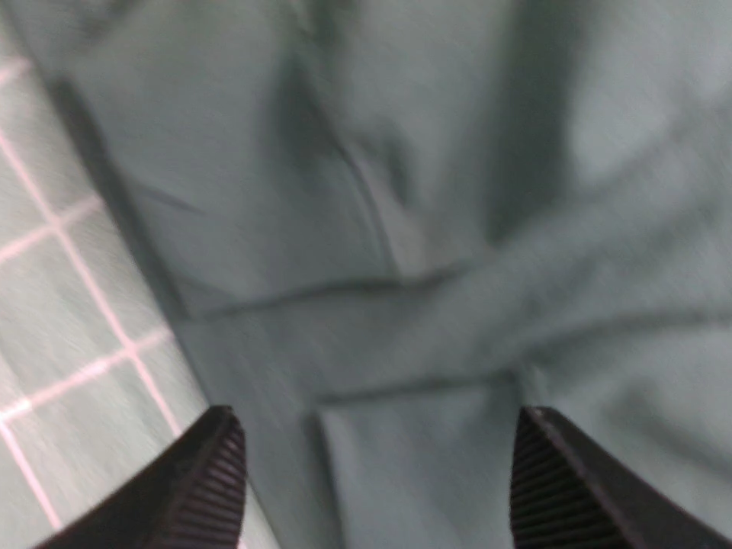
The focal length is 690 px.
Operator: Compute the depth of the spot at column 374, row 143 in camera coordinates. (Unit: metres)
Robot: 0.169 metres
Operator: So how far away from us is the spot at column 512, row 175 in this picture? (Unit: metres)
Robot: 0.170 metres
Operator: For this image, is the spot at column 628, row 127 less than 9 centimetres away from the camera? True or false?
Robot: false
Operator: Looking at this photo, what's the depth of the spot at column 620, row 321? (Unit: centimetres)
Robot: 17.6 centimetres
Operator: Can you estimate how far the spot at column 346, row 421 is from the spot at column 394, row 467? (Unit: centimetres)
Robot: 1.8 centimetres
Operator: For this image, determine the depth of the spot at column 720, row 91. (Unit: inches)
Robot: 6.4 inches
